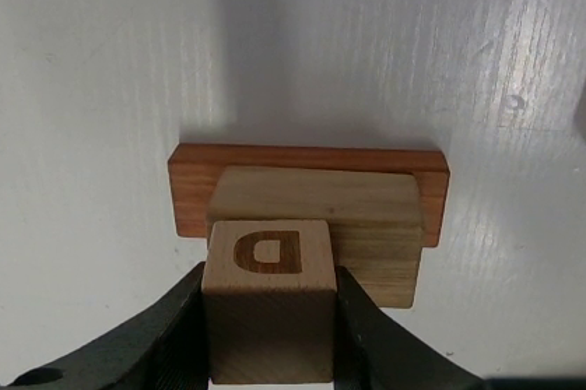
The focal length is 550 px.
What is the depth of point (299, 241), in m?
0.14
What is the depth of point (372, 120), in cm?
17.7
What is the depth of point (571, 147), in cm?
17.6
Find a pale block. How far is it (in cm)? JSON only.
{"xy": [267, 283], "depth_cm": 12.2}
